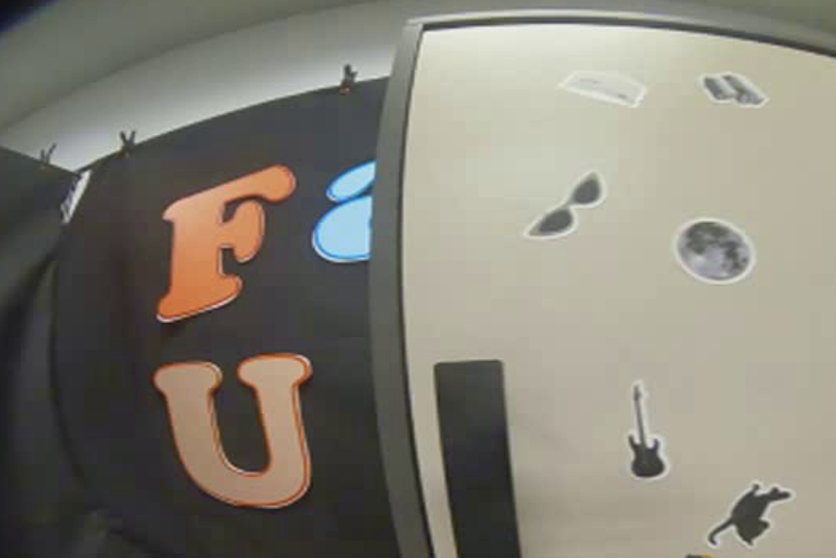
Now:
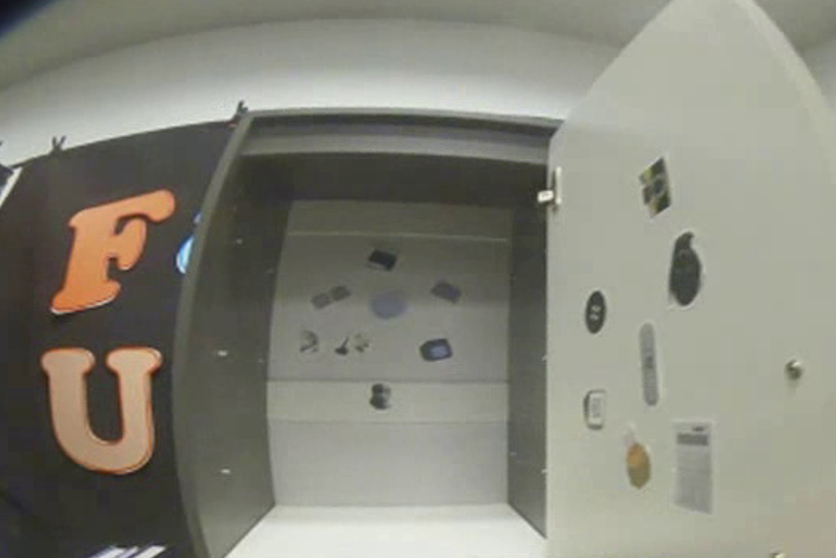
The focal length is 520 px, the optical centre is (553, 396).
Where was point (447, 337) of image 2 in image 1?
hidden
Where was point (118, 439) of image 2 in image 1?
[264, 467]
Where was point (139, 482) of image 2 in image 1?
[300, 517]
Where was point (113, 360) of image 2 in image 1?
[247, 372]
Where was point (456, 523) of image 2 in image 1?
hidden
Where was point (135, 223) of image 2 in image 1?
[248, 206]
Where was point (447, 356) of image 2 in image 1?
hidden
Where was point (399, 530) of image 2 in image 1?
out of view
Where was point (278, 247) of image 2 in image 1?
hidden
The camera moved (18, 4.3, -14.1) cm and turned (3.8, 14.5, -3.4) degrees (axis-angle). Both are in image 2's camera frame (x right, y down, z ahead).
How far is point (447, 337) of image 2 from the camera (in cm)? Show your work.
Same point in image 1: hidden, so can't triangulate
Depth by eye ~ 76.4 cm
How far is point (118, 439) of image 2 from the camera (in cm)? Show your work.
Same point in image 1: (264, 467)
Lens distortion: too large to triangulate
Depth by eye ~ 68.7 cm
